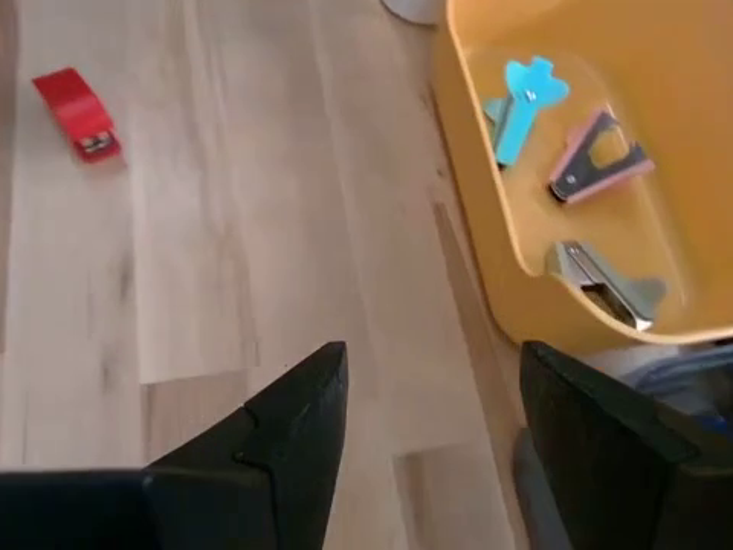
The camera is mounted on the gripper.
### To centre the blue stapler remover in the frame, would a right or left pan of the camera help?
right

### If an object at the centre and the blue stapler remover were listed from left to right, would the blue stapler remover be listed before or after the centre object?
after

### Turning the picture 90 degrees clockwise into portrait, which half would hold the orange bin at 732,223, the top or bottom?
bottom

